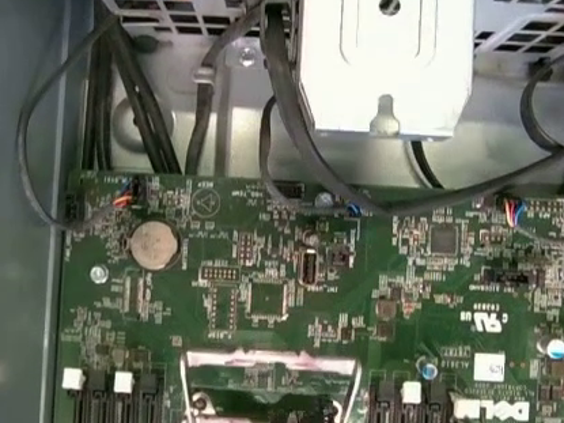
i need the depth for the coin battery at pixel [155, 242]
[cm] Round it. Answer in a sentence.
From the viewpoint of this photo, the coin battery at pixel [155, 242] is 22 centimetres away.

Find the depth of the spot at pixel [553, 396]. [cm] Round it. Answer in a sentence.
The camera sees the spot at pixel [553, 396] at a depth of 23 centimetres.

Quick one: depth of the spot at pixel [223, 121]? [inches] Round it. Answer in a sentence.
Measured from the camera, the spot at pixel [223, 121] is 10 inches away.

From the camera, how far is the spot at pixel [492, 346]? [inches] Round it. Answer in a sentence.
In camera coordinates, the spot at pixel [492, 346] has a depth of 9 inches.

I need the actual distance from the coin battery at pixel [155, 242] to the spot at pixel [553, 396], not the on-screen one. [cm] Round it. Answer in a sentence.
Between the coin battery at pixel [155, 242] and the spot at pixel [553, 396], the distance is 18 centimetres.

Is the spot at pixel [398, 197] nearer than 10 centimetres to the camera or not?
no

